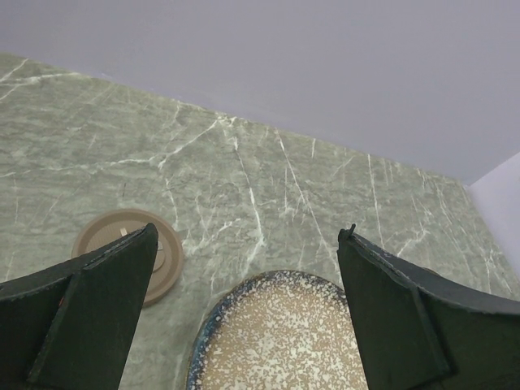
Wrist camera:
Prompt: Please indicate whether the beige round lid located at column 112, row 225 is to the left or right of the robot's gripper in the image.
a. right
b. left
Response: b

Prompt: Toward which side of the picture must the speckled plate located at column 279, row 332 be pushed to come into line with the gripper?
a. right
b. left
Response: b

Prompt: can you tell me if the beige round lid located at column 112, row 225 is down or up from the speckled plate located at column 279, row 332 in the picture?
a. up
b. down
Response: a

